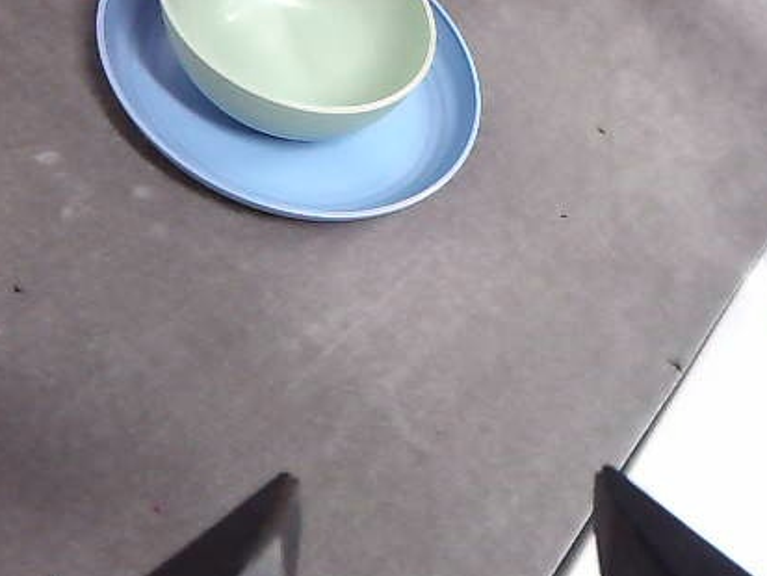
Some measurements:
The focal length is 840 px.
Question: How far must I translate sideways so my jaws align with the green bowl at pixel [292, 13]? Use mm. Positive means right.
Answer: -90

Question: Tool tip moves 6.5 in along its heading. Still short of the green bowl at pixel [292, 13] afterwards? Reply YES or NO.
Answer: YES

